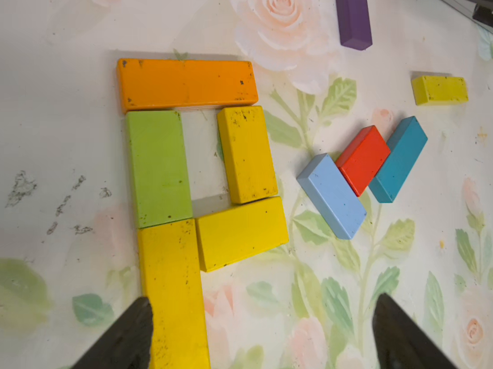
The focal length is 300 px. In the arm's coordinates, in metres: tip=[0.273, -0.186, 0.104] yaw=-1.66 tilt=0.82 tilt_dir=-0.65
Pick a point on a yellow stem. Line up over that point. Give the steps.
Yellow stem: pixel (174, 316)
Where the gripper would land: (190, 269)
Gap right in the picture ≈ -0.008 m
Gap up in the picture ≈ -0.022 m
Picture right, in the arm's axes = (cos(yaw), sin(yaw)) = (cos(-1.66), sin(-1.66)) = (-0.089, -0.996)
Picture up, in the arm's axes = (-sin(yaw), cos(yaw)) = (0.996, -0.089)
Move = gap right · picture right + gap up · picture up = -0.008 · (-0.089, -0.996) + (-0.022) · (0.996, -0.089) = (-0.021, 0.010) m
Target = tip + move = (0.273, -0.186) + (-0.021, 0.010) = (0.252, -0.176) m
Distance to move = √((-0.021)² + 0.010²) = 0.023 m
Already lined up (within 0.02 m)? 0.023 ≥ 0.02, so no
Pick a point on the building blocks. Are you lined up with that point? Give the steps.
Building blocks: pixel (187, 85)
Where the gripper would land: (190, 269)
Gap right in the picture ≈ -0.006 m
Gap up in the picture ≈ 0.102 m
Picture right, in the arm's axes = (cos(yaw), sin(yaw)) = (cos(-1.66), sin(-1.66)) = (-0.089, -0.996)
Picture up, in the arm's axes = (-sin(yaw), cos(yaw)) = (0.996, -0.089)
Move = gap right · picture right + gap up · picture up = -0.006 · (-0.089, -0.996) + 0.102 · (0.996, -0.089) = (0.102, -0.003) m
Target = tip + move = (0.273, -0.186) + (0.102, -0.003) = (0.375, -0.189) m
Distance to move = √(0.102² + (-0.003)²) = 0.102 m
Lined up (within 0.02 m)? 0.102 ≥ 0.02, so no
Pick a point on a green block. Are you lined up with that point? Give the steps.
Green block: pixel (158, 168)
Where the gripper would land: (190, 269)
Gap right in the picture ≈ -0.021 m
Gap up in the picture ≈ 0.052 m
Picture right, in the arm's axes = (cos(yaw), sin(yaw)) = (cos(-1.66), sin(-1.66)) = (-0.089, -0.996)
Picture up, in the arm's axes = (-sin(yaw), cos(yaw)) = (0.996, -0.089)
Move = gap right · picture right + gap up · picture up = -0.021 · (-0.089, -0.996) + 0.052 · (0.996, -0.089) = (0.054, 0.016) m
Target = tip + move = (0.273, -0.186) + (0.054, 0.016) = (0.327, -0.170) m
Distance to move = √(0.054² + 0.016²) = 0.056 m
Lined up (within 0.02 m)? 0.056 ≥ 0.02, so no
